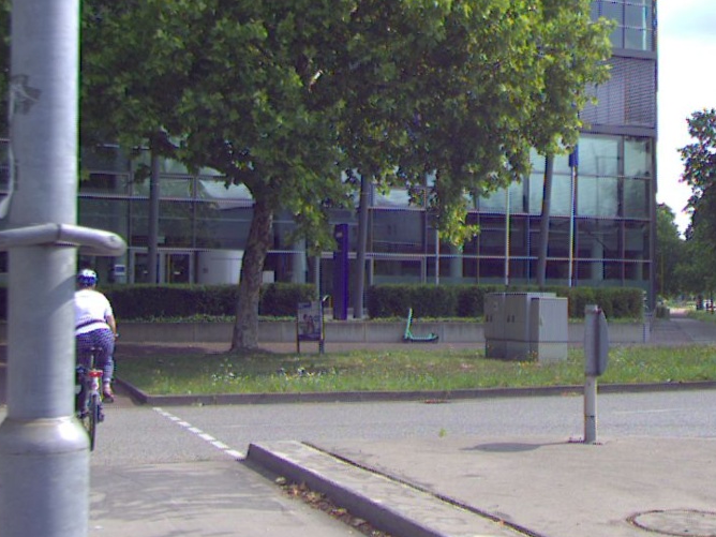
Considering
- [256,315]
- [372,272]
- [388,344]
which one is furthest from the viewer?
[372,272]

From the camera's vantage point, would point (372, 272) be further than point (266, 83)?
Yes

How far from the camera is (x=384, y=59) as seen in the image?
66.1ft

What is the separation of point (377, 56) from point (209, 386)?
11.1 metres

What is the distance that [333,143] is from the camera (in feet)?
62.0

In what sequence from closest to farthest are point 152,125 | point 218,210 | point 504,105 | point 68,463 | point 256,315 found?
1. point 68,463
2. point 152,125
3. point 504,105
4. point 256,315
5. point 218,210

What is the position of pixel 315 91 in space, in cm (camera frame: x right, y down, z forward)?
(-77, -312, 1947)

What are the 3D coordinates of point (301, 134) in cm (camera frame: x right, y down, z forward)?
(-102, -236, 1936)

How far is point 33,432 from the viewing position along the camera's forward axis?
1231cm

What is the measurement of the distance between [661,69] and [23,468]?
155 ft

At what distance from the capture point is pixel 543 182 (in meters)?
21.0

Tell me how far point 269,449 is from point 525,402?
6109mm

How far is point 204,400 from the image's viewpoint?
433 inches

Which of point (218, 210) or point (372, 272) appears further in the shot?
point (218, 210)

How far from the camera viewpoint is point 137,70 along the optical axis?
1962 cm

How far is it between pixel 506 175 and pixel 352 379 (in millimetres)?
5953

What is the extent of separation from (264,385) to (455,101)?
838 centimetres

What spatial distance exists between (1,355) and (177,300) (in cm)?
1237

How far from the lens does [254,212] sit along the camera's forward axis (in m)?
51.3

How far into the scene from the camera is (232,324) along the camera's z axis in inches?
1220

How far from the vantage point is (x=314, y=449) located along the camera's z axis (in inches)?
419

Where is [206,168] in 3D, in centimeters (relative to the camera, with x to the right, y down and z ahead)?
(-631, -397, 4422)

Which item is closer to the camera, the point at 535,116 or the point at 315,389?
the point at 315,389
